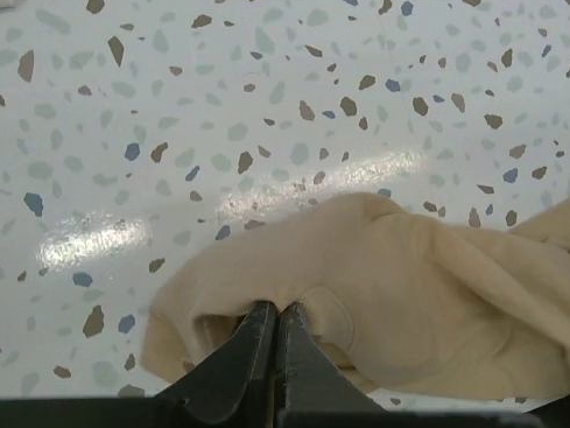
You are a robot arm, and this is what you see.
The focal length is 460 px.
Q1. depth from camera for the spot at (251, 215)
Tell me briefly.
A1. 16 inches from the camera.

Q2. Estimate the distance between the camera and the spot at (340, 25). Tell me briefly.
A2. 17 inches.

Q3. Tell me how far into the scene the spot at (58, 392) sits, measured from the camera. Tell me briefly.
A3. Around 14 inches.

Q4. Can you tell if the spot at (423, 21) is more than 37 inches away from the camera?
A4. No

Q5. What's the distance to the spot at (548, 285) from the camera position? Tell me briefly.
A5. I'd estimate 15 inches.

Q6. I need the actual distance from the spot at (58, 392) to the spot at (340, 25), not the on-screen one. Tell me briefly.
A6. Around 16 inches.

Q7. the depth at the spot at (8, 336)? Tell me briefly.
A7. Estimated at 14 inches.

